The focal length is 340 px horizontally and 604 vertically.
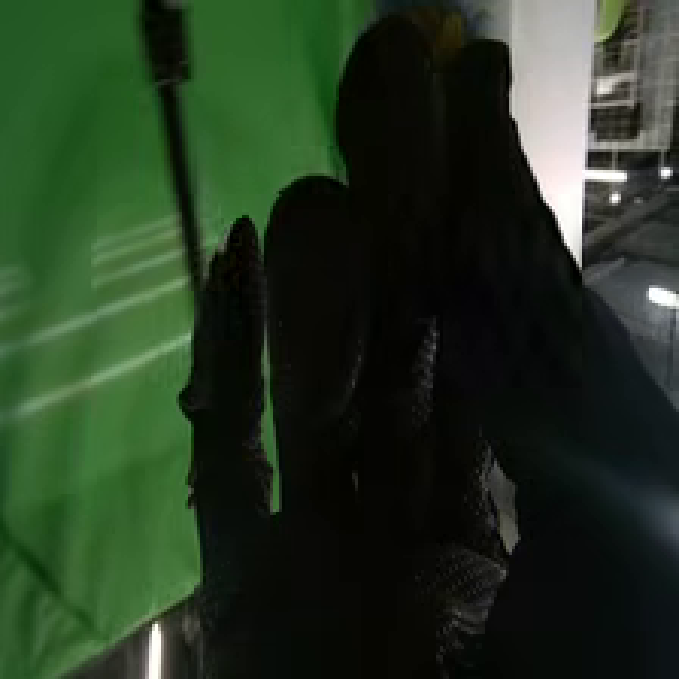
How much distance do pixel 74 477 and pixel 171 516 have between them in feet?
0.94

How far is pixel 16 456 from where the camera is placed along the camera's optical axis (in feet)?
3.12

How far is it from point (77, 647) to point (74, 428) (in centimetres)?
41.3

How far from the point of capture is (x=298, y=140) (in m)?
1.17

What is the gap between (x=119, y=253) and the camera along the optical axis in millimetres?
991

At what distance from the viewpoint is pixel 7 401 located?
0.92 m

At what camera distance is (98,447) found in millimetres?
1037

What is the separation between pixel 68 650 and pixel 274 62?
123.4 centimetres

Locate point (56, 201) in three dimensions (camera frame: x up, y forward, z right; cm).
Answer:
(20.4, 90.9, -76.8)

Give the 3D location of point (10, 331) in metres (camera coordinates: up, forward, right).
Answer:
(0.008, 0.907, -0.886)

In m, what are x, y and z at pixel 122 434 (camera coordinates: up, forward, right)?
(-0.173, 1.065, -0.689)

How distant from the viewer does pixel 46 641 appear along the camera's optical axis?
1.04m

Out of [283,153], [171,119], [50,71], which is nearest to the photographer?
[171,119]

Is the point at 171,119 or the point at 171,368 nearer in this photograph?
the point at 171,119

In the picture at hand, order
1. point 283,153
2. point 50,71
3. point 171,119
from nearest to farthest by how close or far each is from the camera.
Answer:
point 171,119
point 50,71
point 283,153

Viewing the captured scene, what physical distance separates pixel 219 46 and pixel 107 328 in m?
0.58

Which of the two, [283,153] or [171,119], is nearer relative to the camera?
[171,119]

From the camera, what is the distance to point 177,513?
46.46 inches

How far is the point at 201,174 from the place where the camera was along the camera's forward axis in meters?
1.05

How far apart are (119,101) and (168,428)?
1.876 feet

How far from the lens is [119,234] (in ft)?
3.23

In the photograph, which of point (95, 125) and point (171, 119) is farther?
point (95, 125)

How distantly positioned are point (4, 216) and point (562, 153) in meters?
2.77
